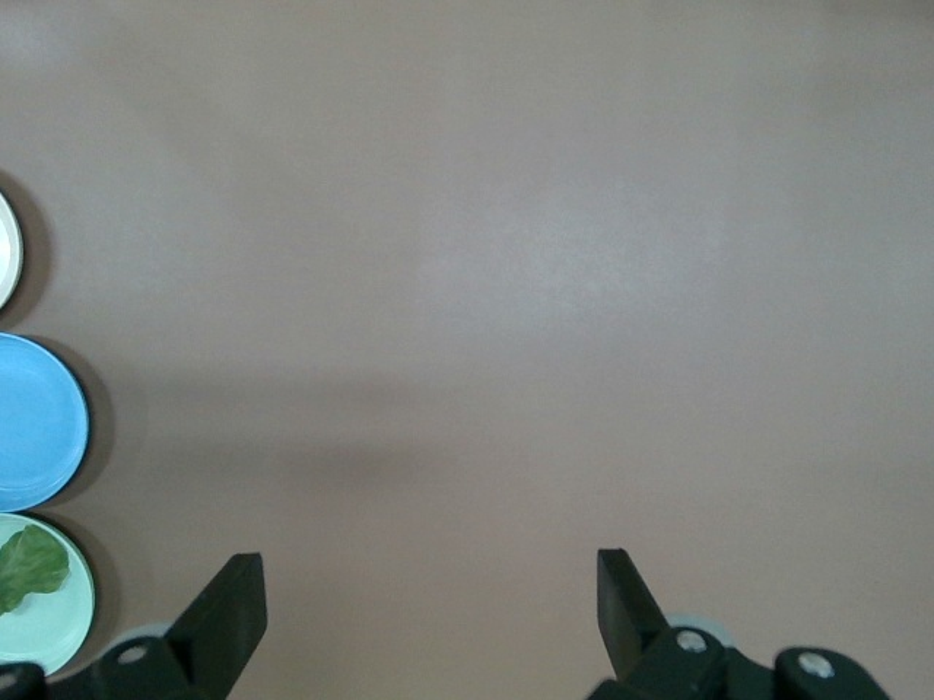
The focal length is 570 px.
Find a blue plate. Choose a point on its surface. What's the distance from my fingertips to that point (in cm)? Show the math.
Where the fingertips would meet: pixel (433, 557), depth ≈ 16.4 cm
Blue plate: pixel (44, 409), depth ≈ 62.6 cm
Ahead = object depth - fingertip depth = 62.6 - 16.4 = 46.2 cm
Right of the fingertips ≈ -46.6 cm
Down from the fingertips ≈ 0.4 cm
Straight-line distance = √(ahead² + right² + down²) = √(46.2² + (-46.6)² + 0.4²) = 65.6 cm
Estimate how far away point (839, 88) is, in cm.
61.1
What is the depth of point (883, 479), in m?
0.645
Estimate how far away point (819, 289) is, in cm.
62.8
